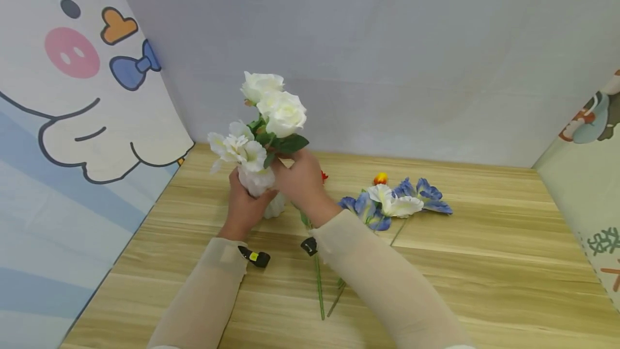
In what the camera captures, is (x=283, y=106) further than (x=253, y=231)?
No

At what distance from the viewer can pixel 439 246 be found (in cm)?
54.4

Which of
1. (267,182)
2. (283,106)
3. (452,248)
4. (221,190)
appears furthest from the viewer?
(221,190)

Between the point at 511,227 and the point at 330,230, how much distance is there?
0.490m

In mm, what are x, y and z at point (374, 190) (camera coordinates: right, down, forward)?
(144, 39, 590)

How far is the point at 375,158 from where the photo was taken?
712mm

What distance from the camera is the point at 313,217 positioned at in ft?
1.220

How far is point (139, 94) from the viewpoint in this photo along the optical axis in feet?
1.896

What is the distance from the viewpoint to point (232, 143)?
41.2cm

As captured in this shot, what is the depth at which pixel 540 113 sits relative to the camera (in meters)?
0.586

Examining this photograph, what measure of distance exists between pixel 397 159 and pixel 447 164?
14.0 cm

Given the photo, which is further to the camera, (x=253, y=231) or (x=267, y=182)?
(x=253, y=231)

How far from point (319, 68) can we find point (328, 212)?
43.8cm

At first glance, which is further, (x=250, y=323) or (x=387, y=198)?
(x=387, y=198)

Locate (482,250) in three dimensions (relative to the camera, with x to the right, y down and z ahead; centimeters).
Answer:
(36.5, 18.0, 53.7)

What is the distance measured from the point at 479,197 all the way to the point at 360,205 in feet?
1.076

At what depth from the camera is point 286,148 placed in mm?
369

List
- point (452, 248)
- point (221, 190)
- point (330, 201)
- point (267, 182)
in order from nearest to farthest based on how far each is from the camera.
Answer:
point (330, 201), point (267, 182), point (452, 248), point (221, 190)

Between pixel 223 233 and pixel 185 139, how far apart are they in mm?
417

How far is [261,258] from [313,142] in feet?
1.279

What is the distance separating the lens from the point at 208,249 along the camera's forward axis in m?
0.443

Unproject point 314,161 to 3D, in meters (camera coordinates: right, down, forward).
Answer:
(0.000, -0.024, 0.385)

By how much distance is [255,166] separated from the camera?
1.407 ft
